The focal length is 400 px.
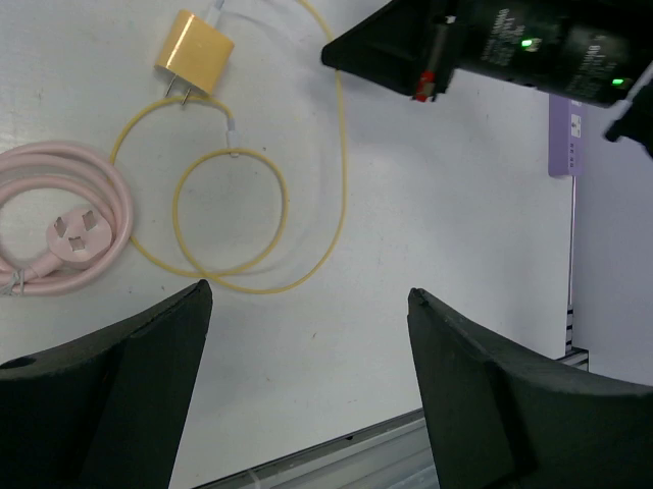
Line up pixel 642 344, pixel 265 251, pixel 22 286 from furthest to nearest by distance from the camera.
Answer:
1. pixel 642 344
2. pixel 265 251
3. pixel 22 286

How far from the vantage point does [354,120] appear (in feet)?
1.320

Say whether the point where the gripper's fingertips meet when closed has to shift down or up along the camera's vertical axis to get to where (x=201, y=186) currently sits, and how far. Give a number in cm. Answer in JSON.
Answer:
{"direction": "up", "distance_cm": 6.5}

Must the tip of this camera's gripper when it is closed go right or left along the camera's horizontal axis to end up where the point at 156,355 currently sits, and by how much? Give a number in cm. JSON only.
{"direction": "left", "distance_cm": 3.8}

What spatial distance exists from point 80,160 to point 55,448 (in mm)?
250

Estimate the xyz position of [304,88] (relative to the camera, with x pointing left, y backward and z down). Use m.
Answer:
(0.019, -0.367, -0.147)

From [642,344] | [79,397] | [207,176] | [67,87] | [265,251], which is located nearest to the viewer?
[79,397]

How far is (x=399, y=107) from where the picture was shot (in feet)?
1.441

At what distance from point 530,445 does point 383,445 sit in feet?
1.404

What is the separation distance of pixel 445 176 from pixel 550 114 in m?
0.290

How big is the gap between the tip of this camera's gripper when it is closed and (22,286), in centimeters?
19.7

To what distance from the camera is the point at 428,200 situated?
47.2 centimetres

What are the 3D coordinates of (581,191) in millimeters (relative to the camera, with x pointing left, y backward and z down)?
(-490, -757, -108)

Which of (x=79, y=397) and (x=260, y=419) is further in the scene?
(x=260, y=419)

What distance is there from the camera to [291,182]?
0.363 metres

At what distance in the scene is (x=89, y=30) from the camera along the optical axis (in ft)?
0.874

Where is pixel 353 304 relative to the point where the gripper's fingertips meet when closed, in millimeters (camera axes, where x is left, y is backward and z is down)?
(-35, -262, 41)

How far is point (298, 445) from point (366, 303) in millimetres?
154

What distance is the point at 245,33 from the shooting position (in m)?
0.332

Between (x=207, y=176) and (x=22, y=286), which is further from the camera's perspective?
(x=207, y=176)

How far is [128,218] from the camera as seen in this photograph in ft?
0.872

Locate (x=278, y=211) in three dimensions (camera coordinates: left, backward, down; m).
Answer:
(0.042, -0.356, -0.032)

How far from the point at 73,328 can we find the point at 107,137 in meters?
0.134

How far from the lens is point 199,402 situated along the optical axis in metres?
0.321

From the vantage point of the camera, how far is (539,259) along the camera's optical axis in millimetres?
635

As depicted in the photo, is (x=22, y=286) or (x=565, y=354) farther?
(x=565, y=354)

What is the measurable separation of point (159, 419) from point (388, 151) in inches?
14.78
